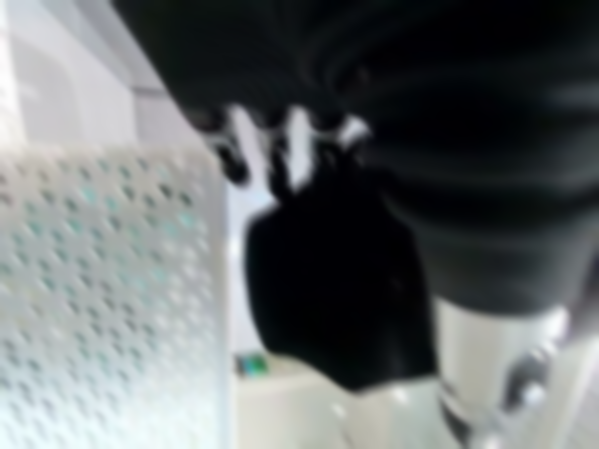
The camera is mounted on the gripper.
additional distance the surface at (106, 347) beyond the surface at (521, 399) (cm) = 8
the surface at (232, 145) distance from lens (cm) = 14
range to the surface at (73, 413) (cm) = 17
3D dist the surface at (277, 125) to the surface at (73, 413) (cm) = 20
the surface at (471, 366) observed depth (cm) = 8
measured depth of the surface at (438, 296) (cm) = 7
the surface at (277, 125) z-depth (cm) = 13
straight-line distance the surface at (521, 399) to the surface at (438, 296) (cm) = 4
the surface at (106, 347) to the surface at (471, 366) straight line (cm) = 18
